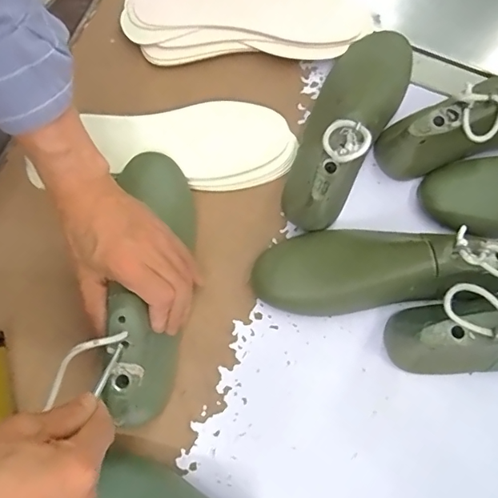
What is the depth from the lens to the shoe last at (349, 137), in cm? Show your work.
Edges: (393, 31), (295, 226)
Physical span parallel to the image plane: about 21.3 cm
Span in the image = sqrt((393 - 295)^2 + (226 - 31)^2) = 218 px
Focal length: about 470 px
Distance from the camera = focal length * physical span / span in the image = 470 * 21.3 / 218 = 45.9 cm
